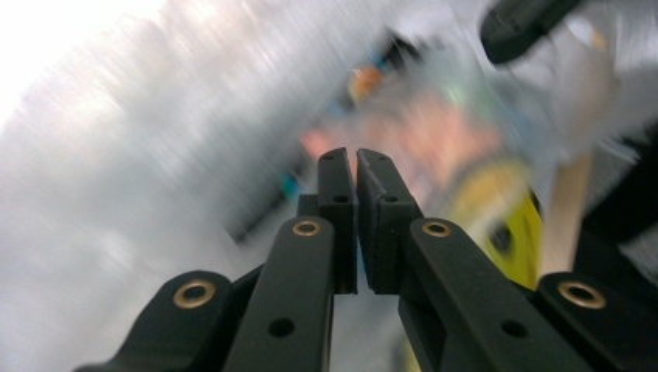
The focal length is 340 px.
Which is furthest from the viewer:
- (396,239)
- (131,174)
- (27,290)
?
(131,174)

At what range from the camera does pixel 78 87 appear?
226mm

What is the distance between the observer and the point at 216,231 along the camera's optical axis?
198 millimetres

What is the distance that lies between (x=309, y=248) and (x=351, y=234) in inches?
0.76

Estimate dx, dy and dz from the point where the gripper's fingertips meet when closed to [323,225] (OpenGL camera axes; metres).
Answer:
(-0.011, -0.002, 0.036)

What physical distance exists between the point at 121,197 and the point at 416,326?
196 millimetres

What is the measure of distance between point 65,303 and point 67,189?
6.9 centimetres

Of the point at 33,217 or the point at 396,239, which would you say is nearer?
the point at 396,239

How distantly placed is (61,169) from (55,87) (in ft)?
0.203

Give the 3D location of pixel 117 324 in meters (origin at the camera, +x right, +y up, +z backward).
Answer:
(-0.107, -0.070, -0.169)

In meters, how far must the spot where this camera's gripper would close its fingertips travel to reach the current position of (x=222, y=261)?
0.109

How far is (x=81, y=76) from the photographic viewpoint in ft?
0.744

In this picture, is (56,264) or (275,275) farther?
(56,264)

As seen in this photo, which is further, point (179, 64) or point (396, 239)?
point (179, 64)

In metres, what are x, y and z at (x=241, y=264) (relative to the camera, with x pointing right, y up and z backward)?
(-0.049, -0.044, -0.189)

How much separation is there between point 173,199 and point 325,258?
168 millimetres

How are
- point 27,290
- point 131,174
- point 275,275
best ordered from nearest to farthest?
point 275,275 < point 27,290 < point 131,174

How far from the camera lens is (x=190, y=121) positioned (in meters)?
0.229

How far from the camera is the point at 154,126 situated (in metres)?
0.226

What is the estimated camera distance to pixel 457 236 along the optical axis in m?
0.074

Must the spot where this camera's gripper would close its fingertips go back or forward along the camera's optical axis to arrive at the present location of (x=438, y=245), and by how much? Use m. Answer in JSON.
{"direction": "back", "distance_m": 0.044}

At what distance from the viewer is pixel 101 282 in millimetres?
178

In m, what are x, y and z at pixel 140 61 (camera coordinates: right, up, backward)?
(-0.131, 0.087, -0.233)

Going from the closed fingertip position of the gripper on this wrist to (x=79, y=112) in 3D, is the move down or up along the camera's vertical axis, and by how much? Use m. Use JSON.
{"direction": "up", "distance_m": 0.057}

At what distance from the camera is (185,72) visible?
0.778ft

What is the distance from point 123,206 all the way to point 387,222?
18.0 centimetres

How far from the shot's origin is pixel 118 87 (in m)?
0.229
